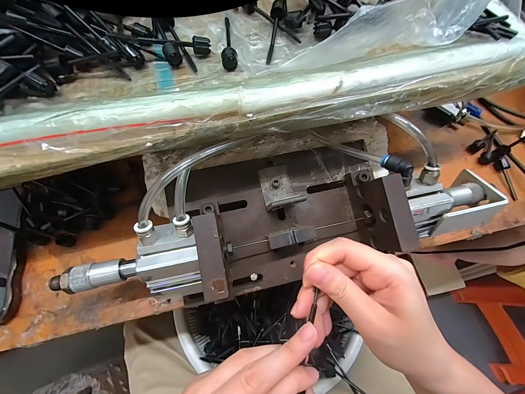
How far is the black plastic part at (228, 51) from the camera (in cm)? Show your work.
Opposite edges: (224, 17), (233, 71)
True size: about 5.4 cm
Size in the image = sqrt((233 - 224)^2 + (71 - 17)^2) = 55 px
Focal length: about 240 px
Distance = focal length * true size / size in the image = 240 * 5.4 / 55 = 23.6 cm
